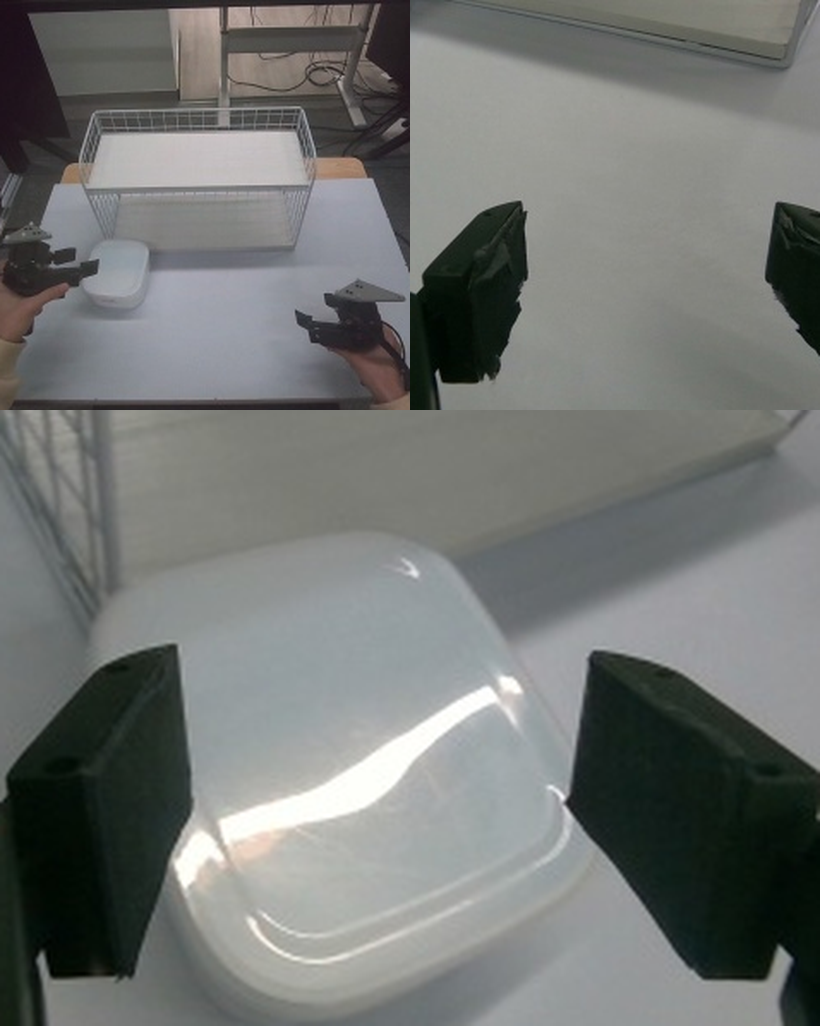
Question: Estimate how far from the lens the glossy white rounded-square box located at (363,771) is.
Answer: Somewhere near 17.9 cm.

Question: how far is pixel (785,659) from pixel (354,625) in real life
Answer: Looks like 23.8 cm.

Question: Who's farther from the camera here, pixel (785,659) or pixel (2,582)?
Answer: My answer is pixel (785,659).

Question: dist pixel (492,803) to the glossy white rounded-square box located at (363,771)?
Answer: Just about 3.4 cm.

